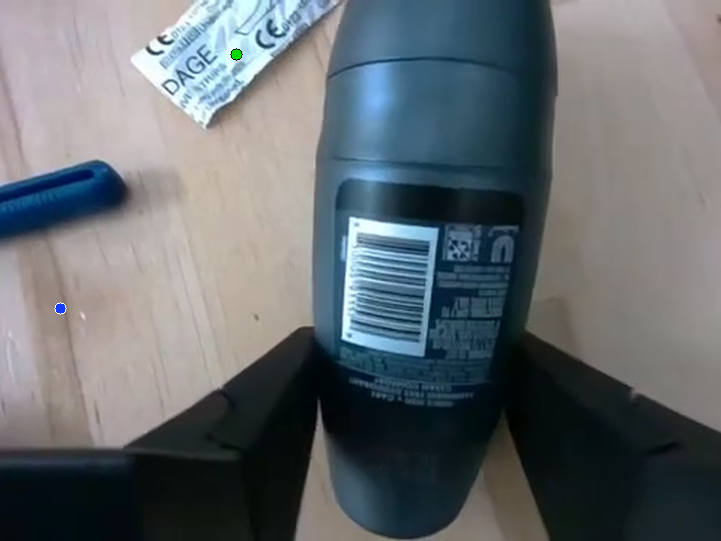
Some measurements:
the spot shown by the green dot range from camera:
125 mm
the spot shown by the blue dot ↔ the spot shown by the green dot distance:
76 mm
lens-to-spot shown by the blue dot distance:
117 mm
